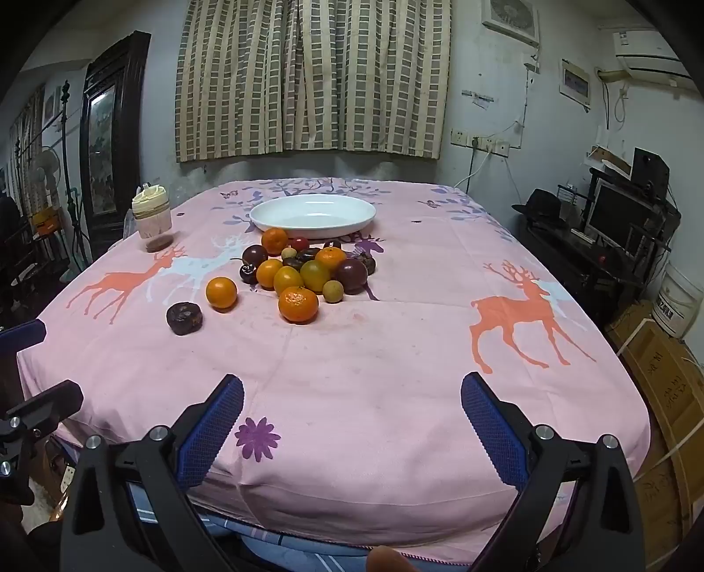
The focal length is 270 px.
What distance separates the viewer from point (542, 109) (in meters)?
0.94

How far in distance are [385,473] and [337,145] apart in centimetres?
131.0

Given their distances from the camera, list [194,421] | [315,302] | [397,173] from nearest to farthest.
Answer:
[194,421] → [315,302] → [397,173]

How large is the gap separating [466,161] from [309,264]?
4.217 ft

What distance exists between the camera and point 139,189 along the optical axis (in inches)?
43.55

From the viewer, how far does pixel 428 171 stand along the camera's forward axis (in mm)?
1261

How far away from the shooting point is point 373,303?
0.32m

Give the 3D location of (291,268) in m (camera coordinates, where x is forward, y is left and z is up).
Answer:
(0.322, 0.076, 0.039)

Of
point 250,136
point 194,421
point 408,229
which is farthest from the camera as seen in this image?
point 250,136

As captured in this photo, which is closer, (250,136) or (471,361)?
(471,361)

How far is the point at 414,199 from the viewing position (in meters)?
0.76

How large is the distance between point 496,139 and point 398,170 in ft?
1.92

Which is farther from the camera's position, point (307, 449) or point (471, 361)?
point (471, 361)

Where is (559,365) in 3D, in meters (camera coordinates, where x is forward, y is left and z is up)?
(0.231, -0.230, -0.073)

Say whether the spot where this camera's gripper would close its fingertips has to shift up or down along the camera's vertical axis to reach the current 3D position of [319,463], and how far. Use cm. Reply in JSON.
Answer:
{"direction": "down", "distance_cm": 6.9}

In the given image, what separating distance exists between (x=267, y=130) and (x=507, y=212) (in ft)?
4.40

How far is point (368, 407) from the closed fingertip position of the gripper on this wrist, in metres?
0.08

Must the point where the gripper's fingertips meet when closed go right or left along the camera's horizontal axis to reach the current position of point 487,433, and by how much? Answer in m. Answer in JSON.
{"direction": "right", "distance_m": 0.046}

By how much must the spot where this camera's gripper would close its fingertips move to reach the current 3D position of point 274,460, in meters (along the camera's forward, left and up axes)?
(0.019, 0.053, -0.068)

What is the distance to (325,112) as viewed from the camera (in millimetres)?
1024

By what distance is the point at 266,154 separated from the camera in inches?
48.87

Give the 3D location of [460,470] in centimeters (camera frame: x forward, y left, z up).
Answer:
(14.7, -7.3, -11.6)

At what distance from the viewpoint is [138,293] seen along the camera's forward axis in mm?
311

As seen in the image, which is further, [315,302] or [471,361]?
[315,302]

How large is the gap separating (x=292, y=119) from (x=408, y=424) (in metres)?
1.31

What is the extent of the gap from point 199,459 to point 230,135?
155.2cm

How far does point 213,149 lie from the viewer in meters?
1.15
